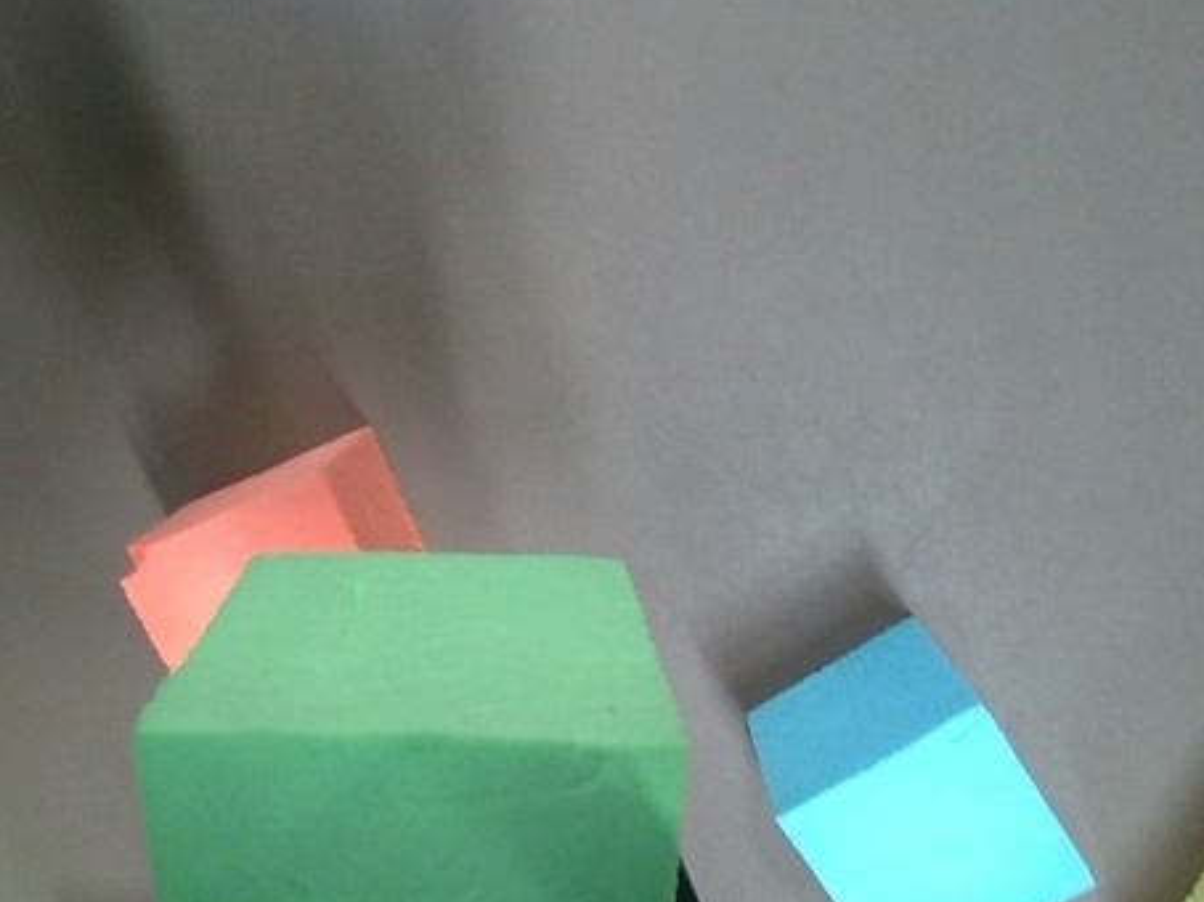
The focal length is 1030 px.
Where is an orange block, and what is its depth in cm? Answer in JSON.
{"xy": [332, 500], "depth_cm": 24.7}
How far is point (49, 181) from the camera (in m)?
0.292
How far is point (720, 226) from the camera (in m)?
0.281
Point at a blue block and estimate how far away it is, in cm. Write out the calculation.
Position in the image: (905, 794)
Endpoints: (814, 868), (1009, 745)
Apparent size = sqrt((1009 - 814)^2 + (868 - 745)^2) = 231 px
True size ≈ 5.8 cm
Depth = focal length * true size / apparent size = 1030 * 5.8 / 231 = 25.9 cm
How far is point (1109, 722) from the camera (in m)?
0.307
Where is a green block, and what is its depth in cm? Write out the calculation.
Position in the image: (415, 765)
Endpoints: (152, 839), (677, 839)
Apparent size = 677 - 152 = 525 px
True size ≈ 5.8 cm
Depth = focal length * true size / apparent size = 1030 * 5.8 / 525 = 11.4 cm
